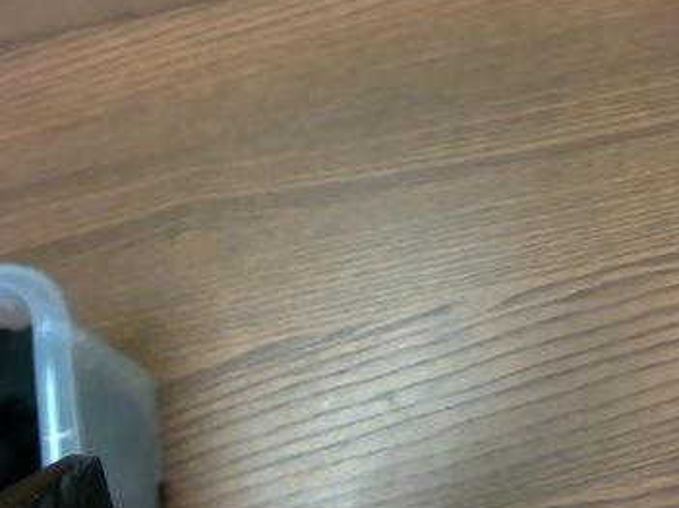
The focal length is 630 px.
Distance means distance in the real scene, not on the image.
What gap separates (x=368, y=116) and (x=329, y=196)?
61 millimetres

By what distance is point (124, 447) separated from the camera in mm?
316

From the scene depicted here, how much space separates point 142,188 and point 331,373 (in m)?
0.176

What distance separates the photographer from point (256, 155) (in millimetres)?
419

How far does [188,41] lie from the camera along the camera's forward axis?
0.454 meters

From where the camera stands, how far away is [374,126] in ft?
1.358

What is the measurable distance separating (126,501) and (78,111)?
27.0 cm

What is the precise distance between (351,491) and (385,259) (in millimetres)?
136

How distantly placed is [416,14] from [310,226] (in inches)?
6.74

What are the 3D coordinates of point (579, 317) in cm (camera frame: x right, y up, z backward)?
(14.1, -3.8, -35.8)

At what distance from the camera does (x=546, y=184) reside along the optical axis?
0.385m

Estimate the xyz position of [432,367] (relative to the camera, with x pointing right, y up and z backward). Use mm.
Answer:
(54, -66, -361)

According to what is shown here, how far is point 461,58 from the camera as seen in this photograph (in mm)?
421

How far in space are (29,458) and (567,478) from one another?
0.263 m

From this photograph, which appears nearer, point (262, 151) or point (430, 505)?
point (430, 505)

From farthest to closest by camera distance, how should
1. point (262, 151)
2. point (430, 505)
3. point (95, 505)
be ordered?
point (262, 151) > point (430, 505) > point (95, 505)

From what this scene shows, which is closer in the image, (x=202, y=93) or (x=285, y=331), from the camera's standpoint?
(x=285, y=331)

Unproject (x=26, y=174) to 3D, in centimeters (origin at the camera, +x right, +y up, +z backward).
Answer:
(-20.7, 5.3, -43.8)

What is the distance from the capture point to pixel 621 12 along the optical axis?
41.6 centimetres

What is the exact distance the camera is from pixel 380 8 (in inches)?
17.41

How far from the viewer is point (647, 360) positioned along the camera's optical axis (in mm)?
345

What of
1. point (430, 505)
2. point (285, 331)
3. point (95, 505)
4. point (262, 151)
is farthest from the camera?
point (262, 151)

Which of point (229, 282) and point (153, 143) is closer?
point (229, 282)
